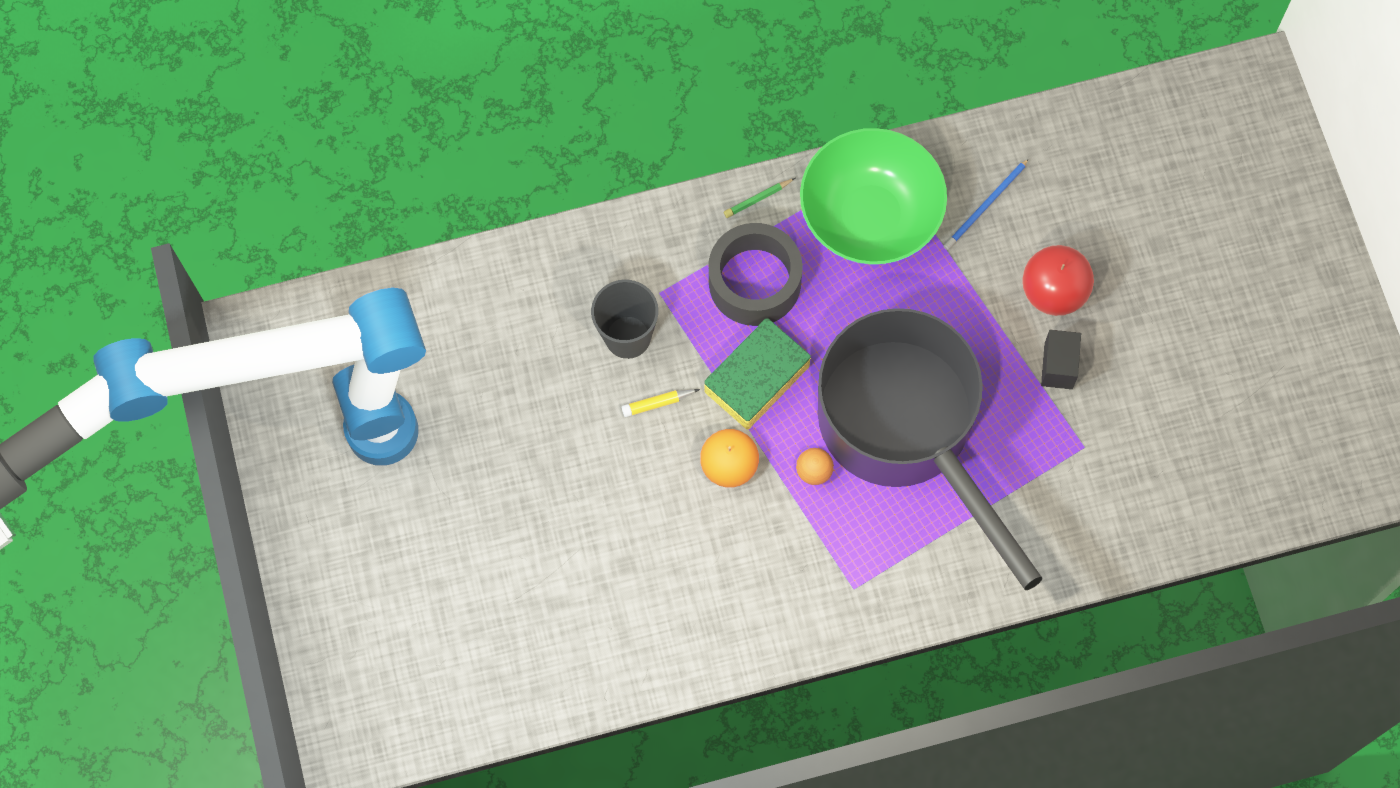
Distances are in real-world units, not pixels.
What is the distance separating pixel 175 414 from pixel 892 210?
4.431 ft

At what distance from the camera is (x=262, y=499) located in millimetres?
2586

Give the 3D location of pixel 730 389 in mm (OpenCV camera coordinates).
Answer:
(32, -5, 2579)

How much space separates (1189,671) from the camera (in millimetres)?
2200

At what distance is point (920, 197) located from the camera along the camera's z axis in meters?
2.665

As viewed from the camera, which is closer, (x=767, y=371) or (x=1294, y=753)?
(x=767, y=371)

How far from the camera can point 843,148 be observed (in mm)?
2663

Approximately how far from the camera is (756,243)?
2647 mm

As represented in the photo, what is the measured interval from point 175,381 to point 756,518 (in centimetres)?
62.2

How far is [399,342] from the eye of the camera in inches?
90.98

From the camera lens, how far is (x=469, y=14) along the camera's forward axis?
376.7cm

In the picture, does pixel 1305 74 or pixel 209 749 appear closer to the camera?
pixel 1305 74

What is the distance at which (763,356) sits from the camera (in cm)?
259.0

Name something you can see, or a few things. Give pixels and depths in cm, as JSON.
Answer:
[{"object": "ball", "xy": [814, 466], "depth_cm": 254.7}, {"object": "pen", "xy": [985, 205], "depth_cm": 267.0}]

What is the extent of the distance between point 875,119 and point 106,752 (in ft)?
4.810

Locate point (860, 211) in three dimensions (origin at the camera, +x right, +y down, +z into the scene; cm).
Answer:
(17.7, -20.1, 267.4)

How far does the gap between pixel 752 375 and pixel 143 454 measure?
51.42 inches

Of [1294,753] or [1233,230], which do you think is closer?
[1233,230]
